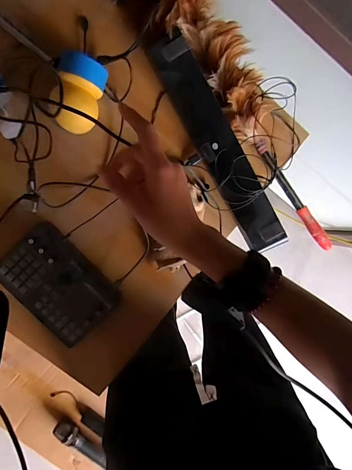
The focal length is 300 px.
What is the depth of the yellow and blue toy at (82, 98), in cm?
43.7
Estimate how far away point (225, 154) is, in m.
0.46
